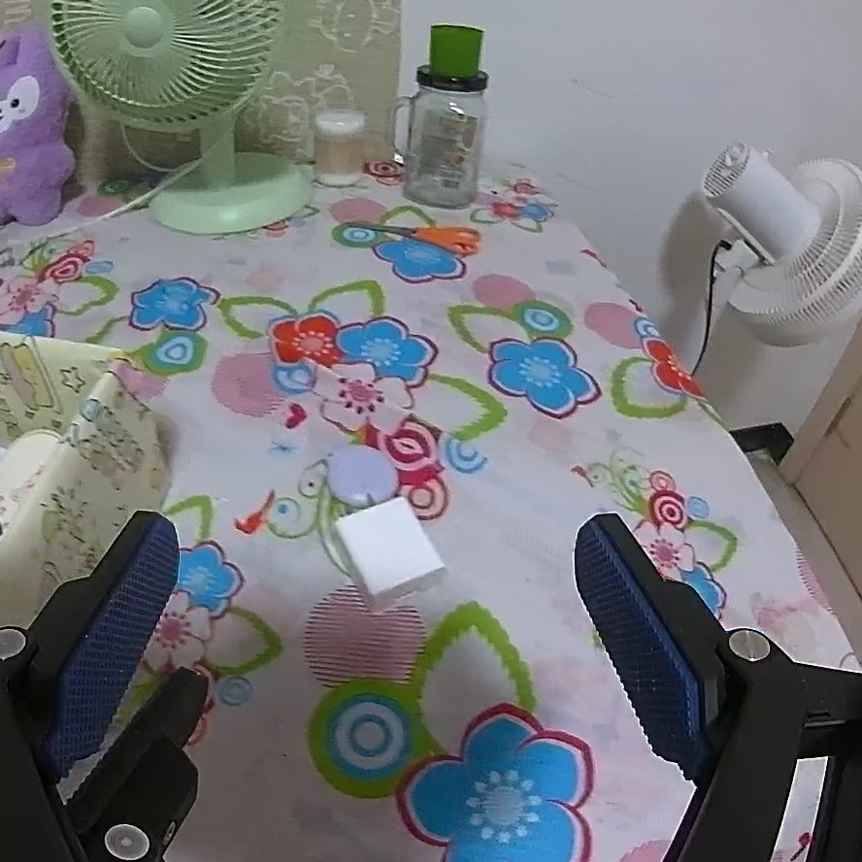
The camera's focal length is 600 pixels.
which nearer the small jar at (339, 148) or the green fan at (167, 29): The green fan
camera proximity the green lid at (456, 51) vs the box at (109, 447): The box
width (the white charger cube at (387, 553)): 4.1cm
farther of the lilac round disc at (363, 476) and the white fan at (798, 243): The white fan
